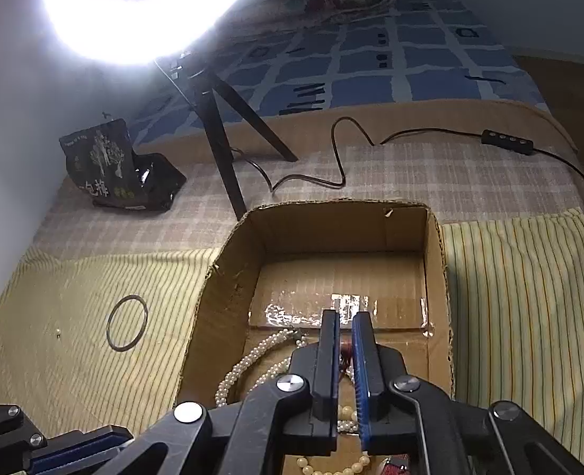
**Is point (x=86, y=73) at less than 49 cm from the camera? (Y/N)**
N

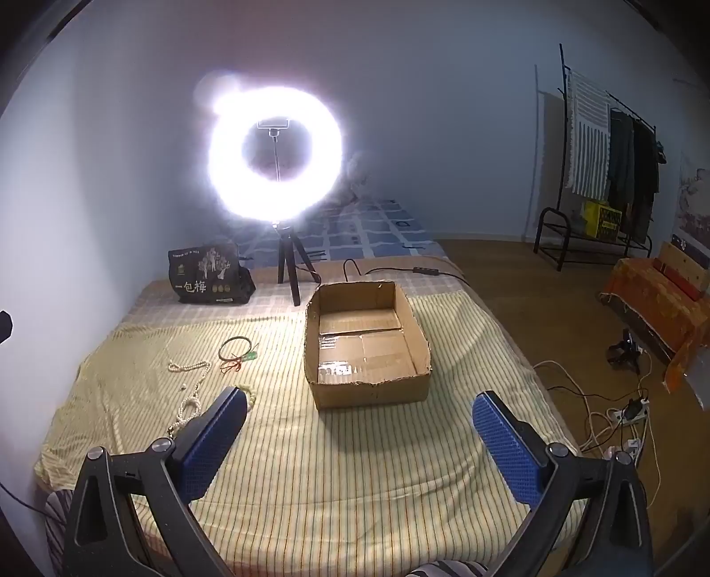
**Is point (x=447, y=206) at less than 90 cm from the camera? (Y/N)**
N

